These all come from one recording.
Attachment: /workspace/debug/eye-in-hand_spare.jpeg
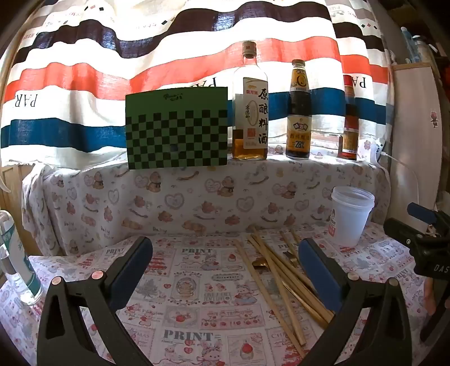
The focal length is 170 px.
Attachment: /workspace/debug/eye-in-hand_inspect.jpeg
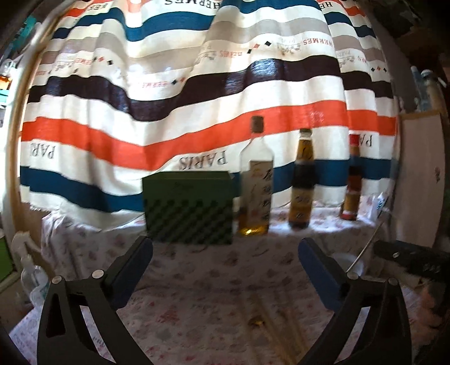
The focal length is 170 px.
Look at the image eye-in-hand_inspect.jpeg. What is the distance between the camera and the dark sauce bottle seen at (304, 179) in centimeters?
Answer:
38.1 cm
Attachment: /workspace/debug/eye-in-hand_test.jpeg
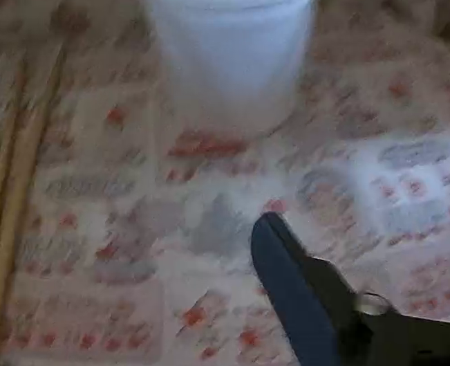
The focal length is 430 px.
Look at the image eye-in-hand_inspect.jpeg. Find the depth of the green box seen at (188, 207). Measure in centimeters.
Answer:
31.2 cm
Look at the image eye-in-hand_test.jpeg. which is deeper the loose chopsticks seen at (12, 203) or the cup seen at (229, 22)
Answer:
The loose chopsticks
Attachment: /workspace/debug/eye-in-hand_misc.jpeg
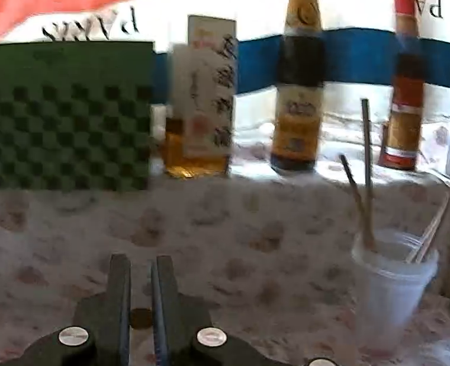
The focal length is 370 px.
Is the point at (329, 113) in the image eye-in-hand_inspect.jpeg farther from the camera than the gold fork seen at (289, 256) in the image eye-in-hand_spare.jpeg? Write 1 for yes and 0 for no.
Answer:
1
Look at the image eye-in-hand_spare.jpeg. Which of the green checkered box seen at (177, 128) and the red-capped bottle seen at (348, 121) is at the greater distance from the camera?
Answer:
The red-capped bottle
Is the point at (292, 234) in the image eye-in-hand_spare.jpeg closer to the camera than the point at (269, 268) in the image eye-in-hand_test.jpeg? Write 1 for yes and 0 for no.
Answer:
0
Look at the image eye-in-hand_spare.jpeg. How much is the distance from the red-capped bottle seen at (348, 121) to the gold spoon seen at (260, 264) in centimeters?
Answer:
43.8 cm
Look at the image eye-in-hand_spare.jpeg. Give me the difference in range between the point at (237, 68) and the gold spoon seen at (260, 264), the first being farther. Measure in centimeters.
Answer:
5.4 cm
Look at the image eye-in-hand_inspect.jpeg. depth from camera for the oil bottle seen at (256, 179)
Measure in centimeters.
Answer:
34.6 cm
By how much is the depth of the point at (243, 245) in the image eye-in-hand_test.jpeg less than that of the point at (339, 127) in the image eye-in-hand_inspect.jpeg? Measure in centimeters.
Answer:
12.6 cm
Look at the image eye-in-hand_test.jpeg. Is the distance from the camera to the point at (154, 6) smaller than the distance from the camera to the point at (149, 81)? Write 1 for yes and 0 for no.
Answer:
1
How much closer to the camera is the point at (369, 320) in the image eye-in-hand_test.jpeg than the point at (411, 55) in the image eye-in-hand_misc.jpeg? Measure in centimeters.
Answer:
37.7 cm
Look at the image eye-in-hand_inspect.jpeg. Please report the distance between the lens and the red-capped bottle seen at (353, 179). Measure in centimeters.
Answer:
39.8 cm
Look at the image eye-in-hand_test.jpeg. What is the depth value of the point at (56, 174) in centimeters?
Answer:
21.4 cm
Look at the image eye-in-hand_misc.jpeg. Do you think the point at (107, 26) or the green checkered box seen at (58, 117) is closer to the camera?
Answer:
The green checkered box seen at (58, 117)
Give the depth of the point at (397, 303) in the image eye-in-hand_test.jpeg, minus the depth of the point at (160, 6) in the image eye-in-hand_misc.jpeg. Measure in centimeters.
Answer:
-19.2 cm
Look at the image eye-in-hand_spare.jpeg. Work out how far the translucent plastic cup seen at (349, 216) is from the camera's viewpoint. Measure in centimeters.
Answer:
25.3 cm
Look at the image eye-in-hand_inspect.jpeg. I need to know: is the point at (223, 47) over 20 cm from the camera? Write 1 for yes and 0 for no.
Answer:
1
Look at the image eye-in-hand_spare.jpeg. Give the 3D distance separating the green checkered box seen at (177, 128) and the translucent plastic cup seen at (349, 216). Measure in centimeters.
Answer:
33.9 cm
